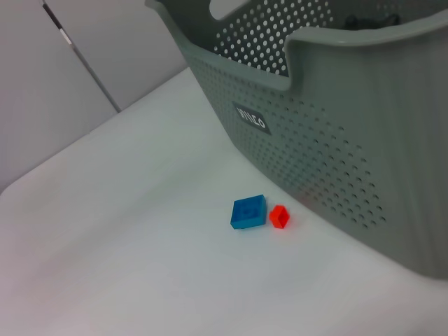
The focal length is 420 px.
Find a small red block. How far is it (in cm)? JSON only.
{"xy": [278, 216], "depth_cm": 38.1}
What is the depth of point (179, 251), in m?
0.425
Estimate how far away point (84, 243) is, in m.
0.505
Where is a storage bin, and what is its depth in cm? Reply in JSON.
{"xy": [334, 111], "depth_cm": 23.1}
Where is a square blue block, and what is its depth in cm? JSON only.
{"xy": [249, 210], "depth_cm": 41.0}
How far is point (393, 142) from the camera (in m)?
0.210
